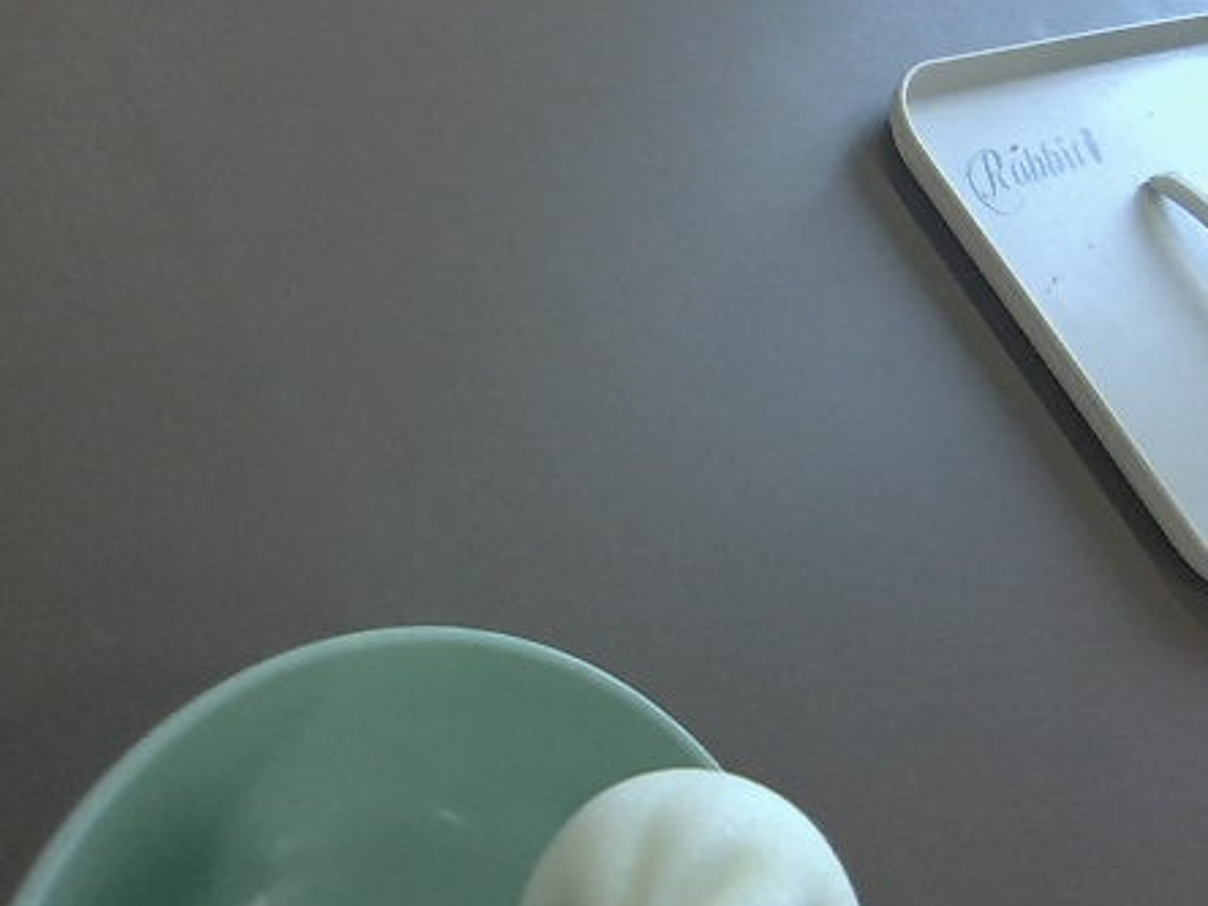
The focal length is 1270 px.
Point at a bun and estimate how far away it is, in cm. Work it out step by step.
Position in the image: (695, 866)
Endpoints: (534, 870), (847, 870)
Size in pixels = 847 - 534 = 313 px
Physical size ≈ 3.8 cm
Distance = focal length · physical size / size in pixels = 1270 · 3.8 / 313 = 15.4 cm
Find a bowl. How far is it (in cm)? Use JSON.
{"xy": [289, 825], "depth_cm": 22.9}
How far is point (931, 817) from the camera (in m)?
0.308
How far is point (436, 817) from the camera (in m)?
0.239
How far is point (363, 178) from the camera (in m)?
0.337
